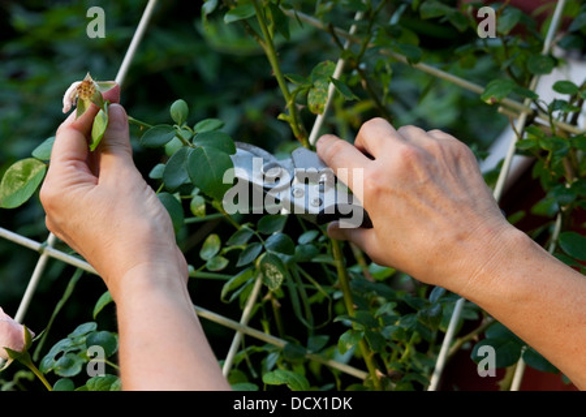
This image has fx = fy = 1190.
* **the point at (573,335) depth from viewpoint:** 79.5 centimeters
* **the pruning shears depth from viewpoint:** 88.4 centimeters
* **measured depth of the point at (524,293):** 79.7 centimeters
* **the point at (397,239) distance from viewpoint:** 82.7 centimeters
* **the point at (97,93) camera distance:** 78.4 centimeters
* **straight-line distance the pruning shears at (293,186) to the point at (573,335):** 23.0 centimeters
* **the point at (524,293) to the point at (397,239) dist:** 9.4 centimeters
